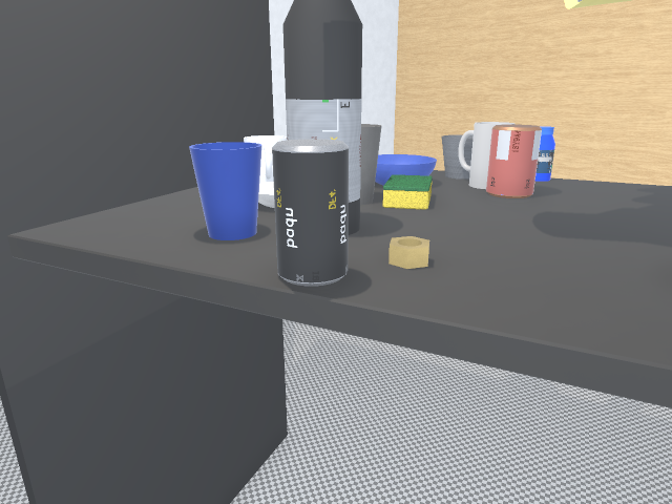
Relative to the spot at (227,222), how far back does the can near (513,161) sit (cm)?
19.5 cm.
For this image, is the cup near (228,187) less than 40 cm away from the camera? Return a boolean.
False
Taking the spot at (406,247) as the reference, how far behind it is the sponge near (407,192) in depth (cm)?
22.6 cm.
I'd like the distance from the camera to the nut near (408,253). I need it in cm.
45.5 cm.
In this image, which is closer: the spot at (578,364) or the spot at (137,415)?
The spot at (578,364).
